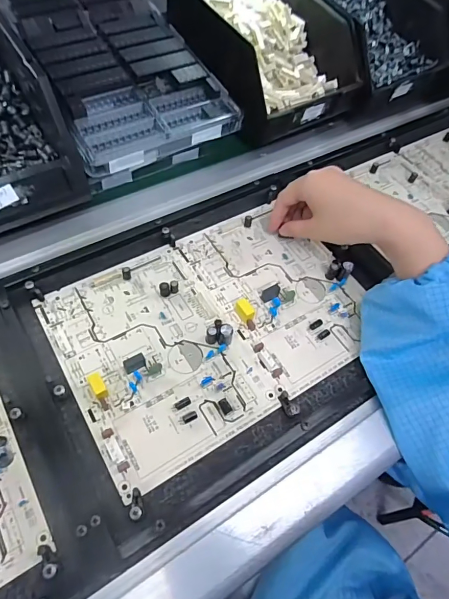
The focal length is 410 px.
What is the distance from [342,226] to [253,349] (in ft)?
0.45

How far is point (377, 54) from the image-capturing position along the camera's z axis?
0.54 meters

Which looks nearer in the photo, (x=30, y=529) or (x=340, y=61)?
(x=30, y=529)

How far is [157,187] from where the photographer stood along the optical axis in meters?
0.46

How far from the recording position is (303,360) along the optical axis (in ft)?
1.22

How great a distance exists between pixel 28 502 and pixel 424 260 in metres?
0.35

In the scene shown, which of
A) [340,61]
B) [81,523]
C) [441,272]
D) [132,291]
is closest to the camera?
[81,523]

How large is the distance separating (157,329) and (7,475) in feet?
0.52

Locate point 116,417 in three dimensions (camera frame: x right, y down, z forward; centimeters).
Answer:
(-8.7, 9.5, 33.0)

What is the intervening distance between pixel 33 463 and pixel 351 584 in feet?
1.15

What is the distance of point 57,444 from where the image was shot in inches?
12.05

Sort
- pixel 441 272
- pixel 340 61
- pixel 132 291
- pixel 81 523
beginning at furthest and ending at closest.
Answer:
1. pixel 340 61
2. pixel 132 291
3. pixel 441 272
4. pixel 81 523

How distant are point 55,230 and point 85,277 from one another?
6.3cm

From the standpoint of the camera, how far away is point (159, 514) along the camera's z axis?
29.5cm

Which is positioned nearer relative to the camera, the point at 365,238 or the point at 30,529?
the point at 30,529

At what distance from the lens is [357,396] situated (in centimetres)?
35.4

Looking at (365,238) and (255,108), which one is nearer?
(365,238)

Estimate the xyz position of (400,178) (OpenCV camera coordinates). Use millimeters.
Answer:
(222, -153, 516)

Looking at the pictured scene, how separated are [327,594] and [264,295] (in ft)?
1.02

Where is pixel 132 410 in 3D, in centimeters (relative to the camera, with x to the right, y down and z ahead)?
(-7.5, 9.0, 33.3)

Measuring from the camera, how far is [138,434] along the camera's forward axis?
32.5 cm

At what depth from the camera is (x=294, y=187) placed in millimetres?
390

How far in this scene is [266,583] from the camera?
0.42 metres
